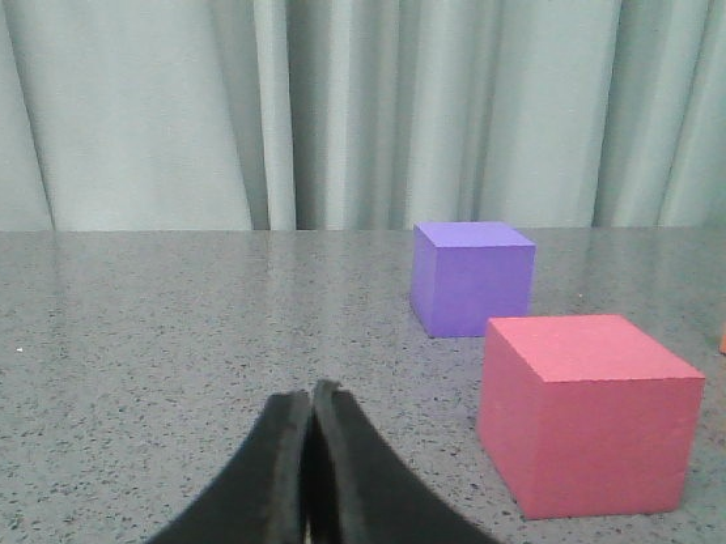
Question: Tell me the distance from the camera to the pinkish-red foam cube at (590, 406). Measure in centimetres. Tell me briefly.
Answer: Looks like 23.1 cm.

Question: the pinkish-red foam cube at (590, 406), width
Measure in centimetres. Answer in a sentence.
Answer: It measures about 8.5 cm.

